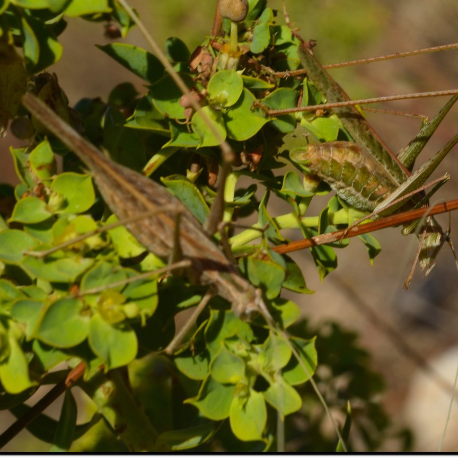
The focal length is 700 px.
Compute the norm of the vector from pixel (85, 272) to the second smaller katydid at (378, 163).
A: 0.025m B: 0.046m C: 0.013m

B

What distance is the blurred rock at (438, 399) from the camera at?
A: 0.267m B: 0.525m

A

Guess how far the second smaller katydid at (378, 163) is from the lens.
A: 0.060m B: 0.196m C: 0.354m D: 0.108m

D

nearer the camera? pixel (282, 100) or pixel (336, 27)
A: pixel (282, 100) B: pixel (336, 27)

A

